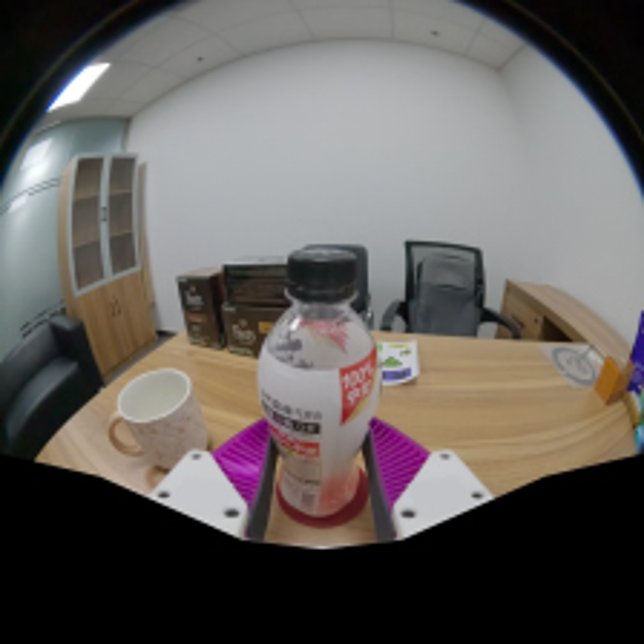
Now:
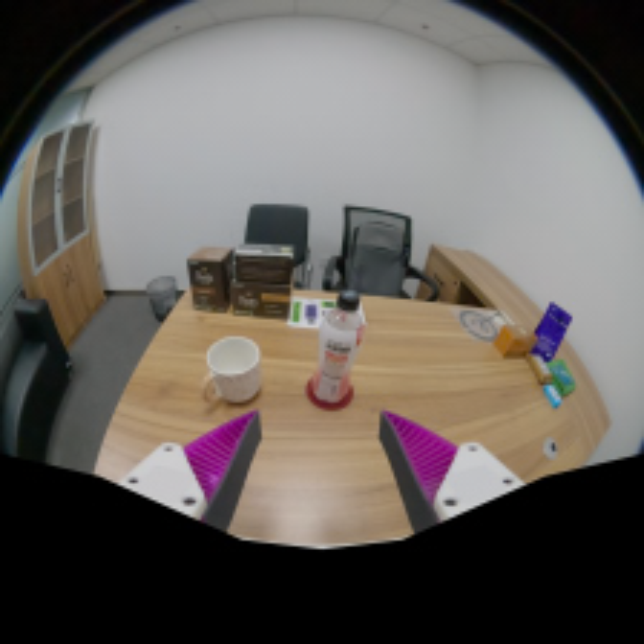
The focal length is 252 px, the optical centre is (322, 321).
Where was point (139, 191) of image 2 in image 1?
[191, 232]
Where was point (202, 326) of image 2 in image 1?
[189, 362]
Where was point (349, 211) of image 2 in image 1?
[410, 246]
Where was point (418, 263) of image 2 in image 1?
[494, 303]
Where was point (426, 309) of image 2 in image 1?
[508, 349]
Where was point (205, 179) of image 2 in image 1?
[257, 221]
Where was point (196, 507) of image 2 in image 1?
on the gripper
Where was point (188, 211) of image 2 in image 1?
[241, 255]
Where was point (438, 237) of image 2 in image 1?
[512, 274]
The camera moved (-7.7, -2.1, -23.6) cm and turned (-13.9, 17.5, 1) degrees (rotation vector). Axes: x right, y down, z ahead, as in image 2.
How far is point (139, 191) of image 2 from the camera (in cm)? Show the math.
In image 1: (191, 232)
Lens distortion: too large to triangulate
Depth by eye ≈ 136.9 cm
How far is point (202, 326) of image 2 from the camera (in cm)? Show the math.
In image 1: (189, 362)
Lens distortion: too large to triangulate
Depth by eye ≈ 56.5 cm
